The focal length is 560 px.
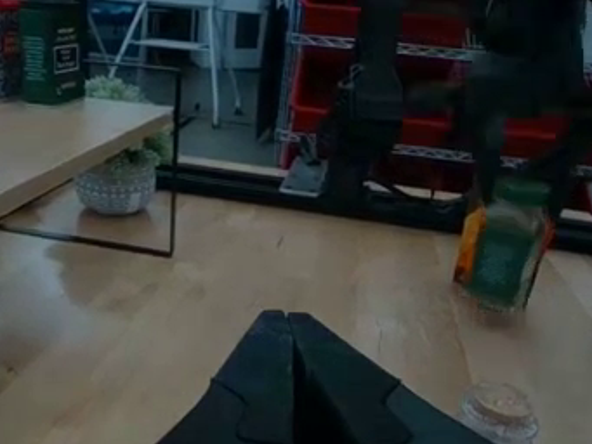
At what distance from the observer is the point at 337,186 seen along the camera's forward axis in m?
0.731

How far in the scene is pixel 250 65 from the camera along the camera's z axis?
14.218ft

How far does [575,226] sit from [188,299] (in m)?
0.518

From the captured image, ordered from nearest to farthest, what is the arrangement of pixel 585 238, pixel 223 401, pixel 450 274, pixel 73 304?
pixel 223 401 → pixel 73 304 → pixel 450 274 → pixel 585 238

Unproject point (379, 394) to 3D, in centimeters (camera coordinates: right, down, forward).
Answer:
(1.0, 2.2, 7.2)

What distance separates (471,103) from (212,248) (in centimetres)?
29.3

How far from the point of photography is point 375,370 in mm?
80

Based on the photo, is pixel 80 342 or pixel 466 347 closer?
pixel 80 342

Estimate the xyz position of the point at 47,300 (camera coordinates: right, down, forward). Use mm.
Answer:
(-207, 66, 447)

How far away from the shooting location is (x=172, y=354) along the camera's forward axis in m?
0.401

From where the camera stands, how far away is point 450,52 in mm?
1891

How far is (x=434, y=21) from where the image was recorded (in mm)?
1866

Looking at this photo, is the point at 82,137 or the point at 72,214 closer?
the point at 82,137

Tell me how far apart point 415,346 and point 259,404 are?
1.356 ft

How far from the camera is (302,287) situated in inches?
20.93

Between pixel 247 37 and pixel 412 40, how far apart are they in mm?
2626

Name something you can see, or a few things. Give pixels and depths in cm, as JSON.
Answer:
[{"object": "green-lidded jar", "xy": [499, 245], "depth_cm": 49.3}]

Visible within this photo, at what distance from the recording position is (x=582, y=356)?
47.9 cm
